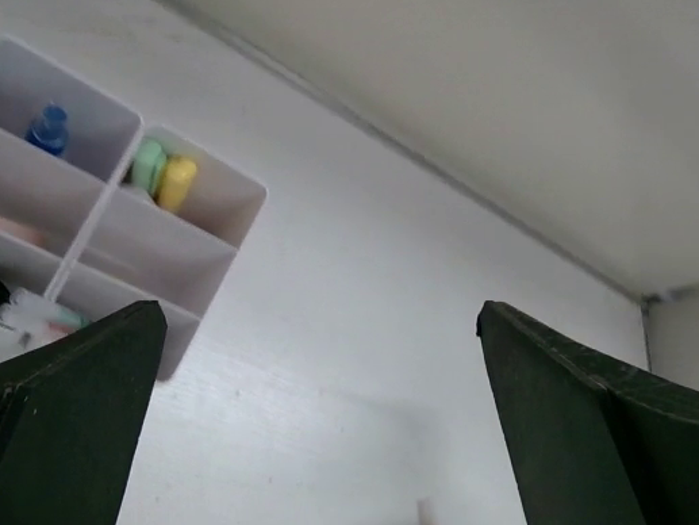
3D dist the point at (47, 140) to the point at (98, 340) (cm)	27.1
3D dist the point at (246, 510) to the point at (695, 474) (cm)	44.0
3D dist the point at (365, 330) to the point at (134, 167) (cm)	30.7
